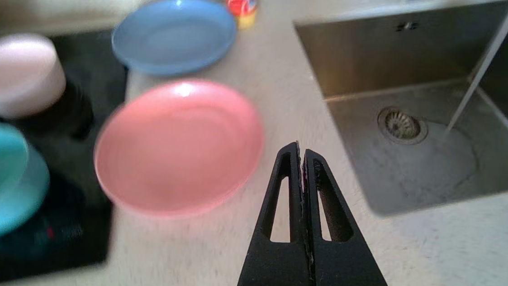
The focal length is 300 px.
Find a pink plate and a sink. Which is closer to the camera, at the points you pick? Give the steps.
Pink plate: at (178, 145), depth ≈ 38.7 cm
Sink: at (437, 176), depth ≈ 61.8 cm
Depths: 38.7 < 61.8
Closer to the camera: pink plate
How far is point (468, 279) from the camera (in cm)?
29.6
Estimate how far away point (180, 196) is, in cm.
34.3
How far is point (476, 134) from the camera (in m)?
0.684
